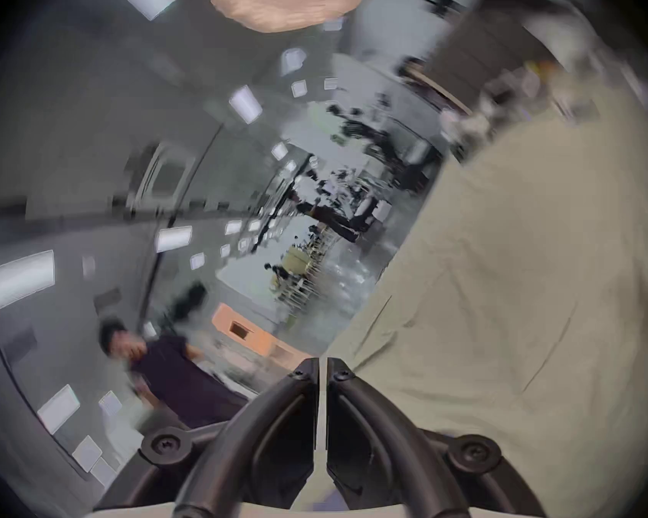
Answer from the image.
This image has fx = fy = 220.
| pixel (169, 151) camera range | 2.39 m |
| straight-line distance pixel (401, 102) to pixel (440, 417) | 3.32 m |
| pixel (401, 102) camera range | 2.37 m |
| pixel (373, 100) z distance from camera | 2.69 m |
